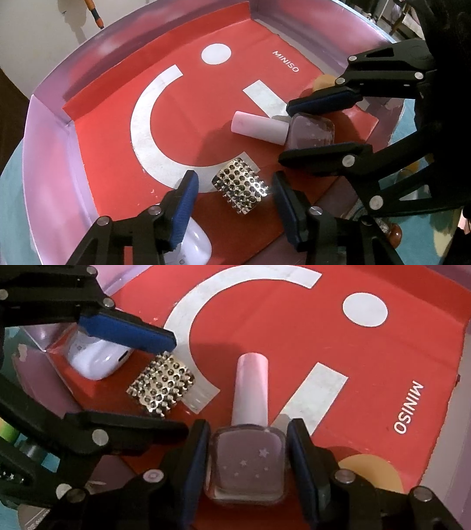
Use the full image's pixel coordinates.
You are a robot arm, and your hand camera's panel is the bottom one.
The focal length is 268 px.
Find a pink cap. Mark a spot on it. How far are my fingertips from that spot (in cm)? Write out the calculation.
Where the fingertips would meet: at (249, 432), depth ≈ 12.9 cm
Pink cap: at (251, 390), depth ≈ 12.9 cm
Forward = object depth - fingertip depth = 12.9 - 12.9 = 0.0 cm
Right of the fingertips ≈ 0.1 cm
Down from the fingertips ≈ -2.1 cm
Total distance = √(forward² + right² + down²) = √(0.0² + 0.1² + (-2.1)²) = 2.1 cm
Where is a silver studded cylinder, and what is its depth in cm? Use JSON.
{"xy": [162, 390], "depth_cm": 12.7}
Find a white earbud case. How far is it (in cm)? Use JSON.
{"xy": [94, 357], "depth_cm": 13.9}
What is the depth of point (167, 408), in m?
0.129
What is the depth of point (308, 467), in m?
0.083
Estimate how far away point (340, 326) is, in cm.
16.5
